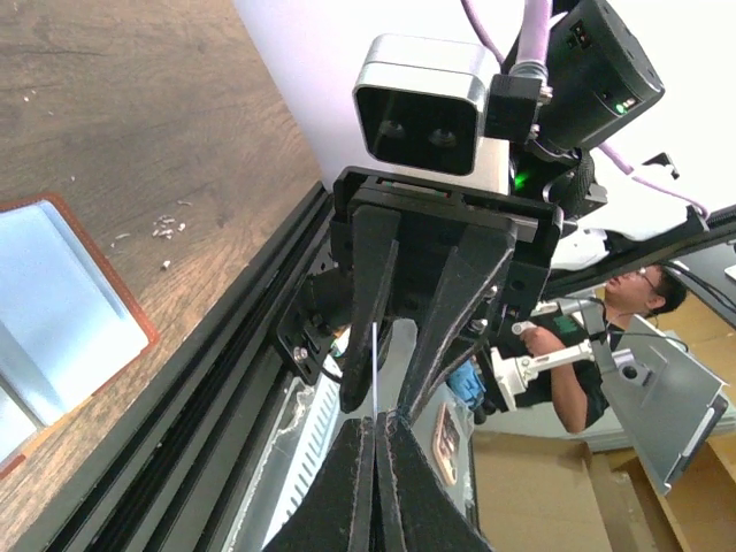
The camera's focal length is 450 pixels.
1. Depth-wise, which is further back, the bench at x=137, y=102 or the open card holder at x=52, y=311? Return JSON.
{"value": "bench"}
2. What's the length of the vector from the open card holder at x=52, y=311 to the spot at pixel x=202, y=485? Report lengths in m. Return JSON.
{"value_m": 0.136}
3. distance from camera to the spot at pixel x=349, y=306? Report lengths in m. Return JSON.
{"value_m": 0.453}
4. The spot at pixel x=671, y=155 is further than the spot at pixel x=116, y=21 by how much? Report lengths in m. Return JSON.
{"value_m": 0.298}
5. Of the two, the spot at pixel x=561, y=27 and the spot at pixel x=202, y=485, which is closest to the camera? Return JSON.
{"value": "spot at pixel x=561, y=27"}
